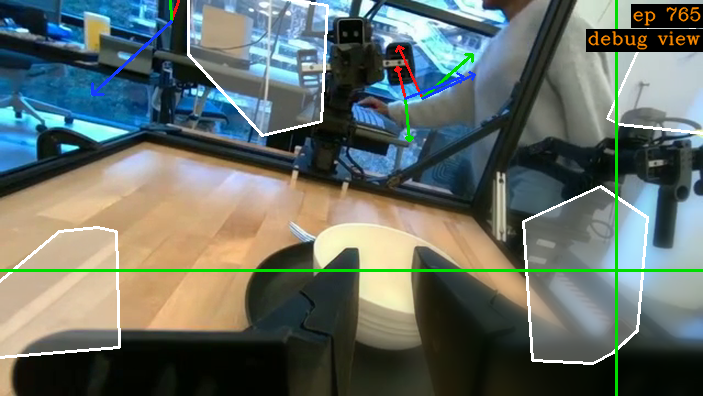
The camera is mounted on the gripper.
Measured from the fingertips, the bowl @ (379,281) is 26 centimetres away.
